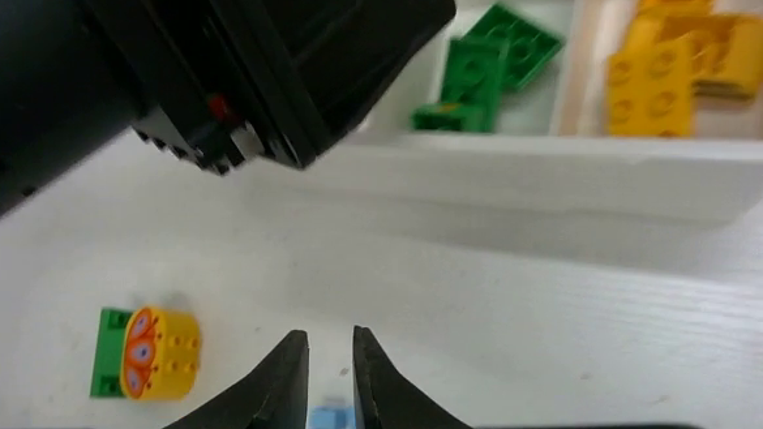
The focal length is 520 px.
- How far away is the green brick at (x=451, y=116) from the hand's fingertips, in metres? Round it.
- The gap is 0.15 metres.
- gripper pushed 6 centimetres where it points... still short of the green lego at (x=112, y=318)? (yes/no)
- yes
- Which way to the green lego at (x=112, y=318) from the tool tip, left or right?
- My answer: left.
